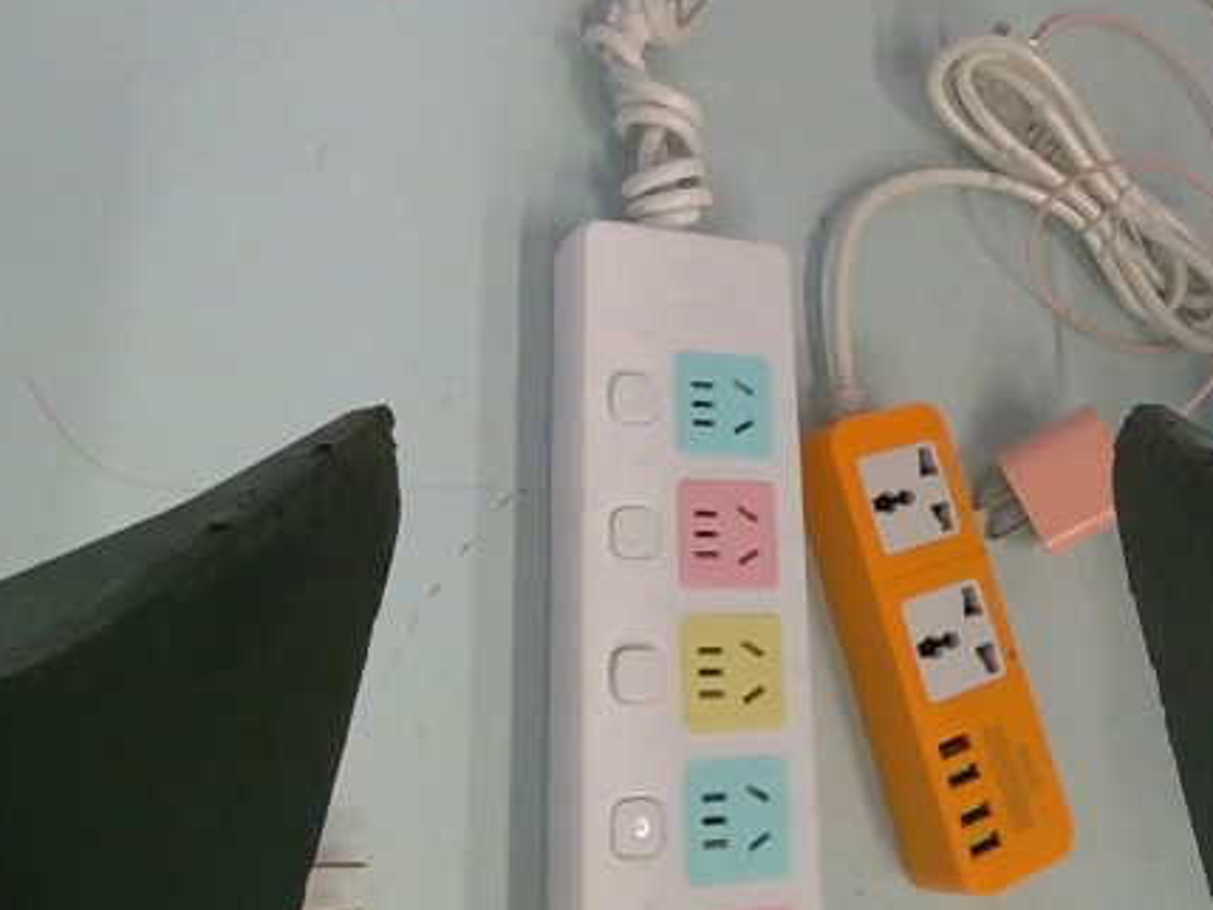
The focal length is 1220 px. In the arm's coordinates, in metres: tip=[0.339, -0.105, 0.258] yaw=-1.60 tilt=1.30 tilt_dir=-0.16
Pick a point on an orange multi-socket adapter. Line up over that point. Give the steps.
Orange multi-socket adapter: pixel (894, 538)
Where the gripper would land: (393, 650)
Gap right in the picture ≈ 0.155 m
Gap up in the picture ≈ 0.042 m
Picture right, in the arm's axes = (cos(yaw), sin(yaw)) = (cos(-1.60), sin(-1.60)) = (-0.029, -1.000)
Picture up, in the arm's axes = (-sin(yaw), cos(yaw)) = (1.000, -0.029)
Move = gap right × picture right + gap up × picture up = 0.155 × (-0.029, -1.000) + 0.042 × (1.000, -0.029) = (0.038, -0.156) m
New position = tip + move = (0.339, -0.105) + (0.038, -0.156) = (0.377, -0.261) m
Length of the move = √(0.038² + (-0.156)²) = 0.161 m
Already lined up (within 0.02 m)? 0.161 ≥ 0.02, so no
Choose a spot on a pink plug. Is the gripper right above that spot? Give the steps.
Pink plug: pixel (1053, 498)
Where the gripper would land: (393, 650)
Gap right in the picture ≈ 0.225 m
Gap up in the picture ≈ 0.062 m
Picture right, in the arm's axes = (cos(yaw), sin(yaw)) = (cos(-1.60), sin(-1.60)) = (-0.029, -1.000)
Picture up, in the arm's axes = (-sin(yaw), cos(yaw)) = (1.000, -0.029)
Move = gap right × picture right + gap up × picture up = 0.225 × (-0.029, -1.000) + 0.062 × (1.000, -0.029) = (0.055, -0.227) m
New position = tip + move = (0.339, -0.105) + (0.055, -0.227) = (0.394, -0.332) m
Length of the move = √(0.055² + (-0.227)²) = 0.234 m
Lined up (within 0.02 m)? 0.234 ≥ 0.02, so no
